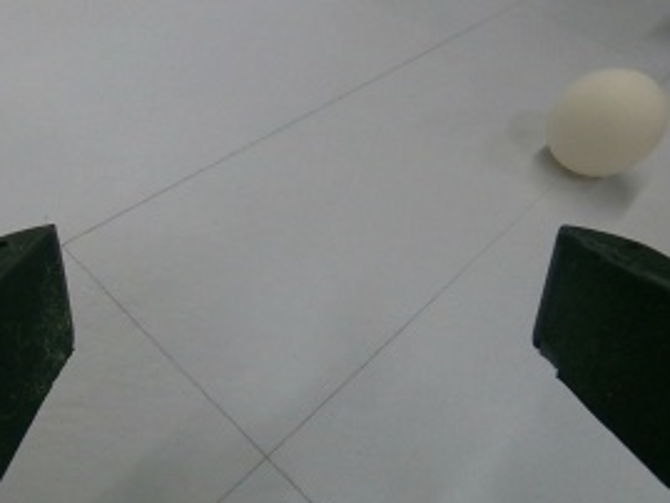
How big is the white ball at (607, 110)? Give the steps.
Real span ≈ 3.8 cm
Edges: (607, 70), (607, 175)
Apparent span = 175 - 70 = 105 px
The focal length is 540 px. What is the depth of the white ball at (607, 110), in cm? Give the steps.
Depth = focal length · real span / apparent span = 540 · 3.8 / 105 = 19.5 cm
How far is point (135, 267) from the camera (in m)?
0.17
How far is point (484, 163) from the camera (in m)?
0.22
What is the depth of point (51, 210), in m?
0.17
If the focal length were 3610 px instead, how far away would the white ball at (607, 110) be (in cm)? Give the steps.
Depth = focal length · real span / apparent span = 3610 · 3.8 / 105 = 130.6 cm
